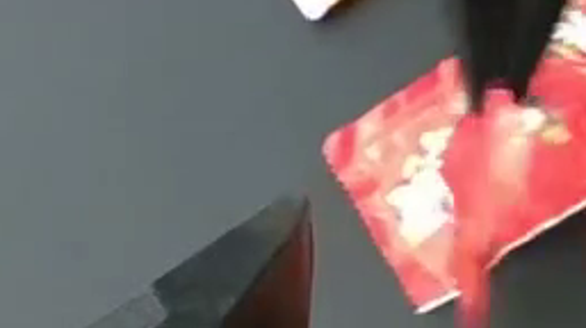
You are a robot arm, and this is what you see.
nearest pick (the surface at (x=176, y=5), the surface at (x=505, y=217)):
the surface at (x=505, y=217)
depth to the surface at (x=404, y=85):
27.0 cm
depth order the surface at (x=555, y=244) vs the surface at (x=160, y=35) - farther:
the surface at (x=160, y=35)
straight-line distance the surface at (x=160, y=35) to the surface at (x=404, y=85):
10.7 cm
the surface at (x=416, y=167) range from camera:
25.1 cm
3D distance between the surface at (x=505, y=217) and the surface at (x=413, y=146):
4.0 cm
